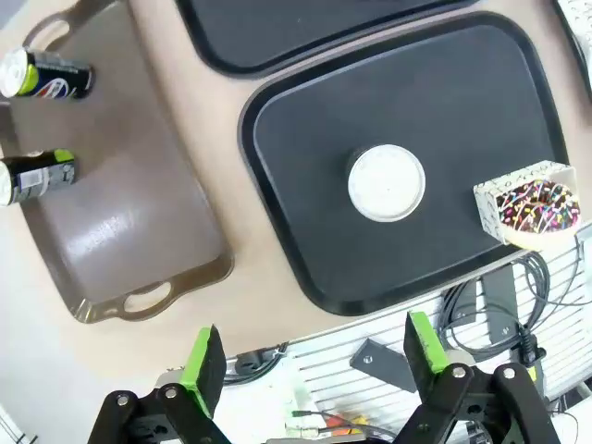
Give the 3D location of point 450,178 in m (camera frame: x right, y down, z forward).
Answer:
(0.160, -0.051, 0.321)

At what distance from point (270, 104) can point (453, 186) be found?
0.207 meters

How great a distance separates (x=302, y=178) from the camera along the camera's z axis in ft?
1.108

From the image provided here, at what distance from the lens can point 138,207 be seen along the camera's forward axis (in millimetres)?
365

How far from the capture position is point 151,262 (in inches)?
15.09

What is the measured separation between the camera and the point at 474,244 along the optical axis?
338mm

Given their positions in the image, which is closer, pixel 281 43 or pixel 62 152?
pixel 281 43

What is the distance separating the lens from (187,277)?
37.6 cm

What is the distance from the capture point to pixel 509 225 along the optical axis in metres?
0.263

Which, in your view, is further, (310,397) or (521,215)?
(310,397)

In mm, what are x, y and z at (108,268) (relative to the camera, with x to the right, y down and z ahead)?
(-248, 55, 395)

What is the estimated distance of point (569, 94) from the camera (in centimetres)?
27.4

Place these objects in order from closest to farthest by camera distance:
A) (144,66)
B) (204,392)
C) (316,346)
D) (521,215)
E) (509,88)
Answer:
1. (204,392)
2. (521,215)
3. (509,88)
4. (144,66)
5. (316,346)

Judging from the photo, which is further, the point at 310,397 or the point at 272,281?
the point at 310,397

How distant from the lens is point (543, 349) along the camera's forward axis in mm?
502

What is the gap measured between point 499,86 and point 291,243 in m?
0.283

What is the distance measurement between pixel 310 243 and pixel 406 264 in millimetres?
108

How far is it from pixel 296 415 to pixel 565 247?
0.586 meters

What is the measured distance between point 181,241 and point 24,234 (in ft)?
0.977

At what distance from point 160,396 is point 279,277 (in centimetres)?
28.2

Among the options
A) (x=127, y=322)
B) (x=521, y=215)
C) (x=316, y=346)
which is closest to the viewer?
(x=521, y=215)

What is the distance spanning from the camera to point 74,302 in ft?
1.331

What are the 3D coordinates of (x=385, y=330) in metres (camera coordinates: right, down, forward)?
(0.153, 0.178, 0.543)
